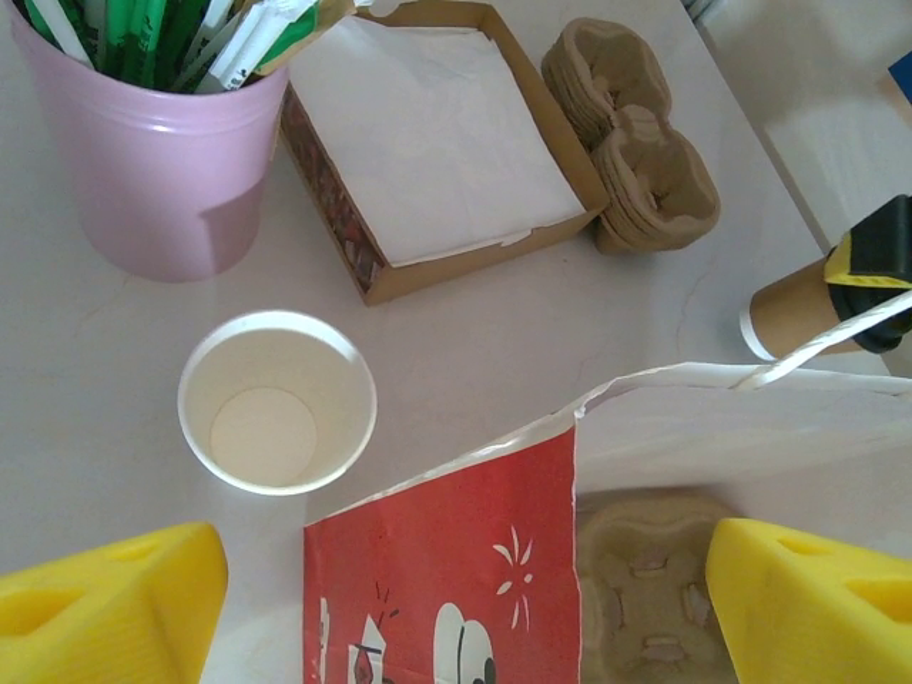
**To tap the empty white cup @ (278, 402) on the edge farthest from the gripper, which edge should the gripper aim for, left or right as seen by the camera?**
left

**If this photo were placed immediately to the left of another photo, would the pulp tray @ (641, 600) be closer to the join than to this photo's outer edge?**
yes

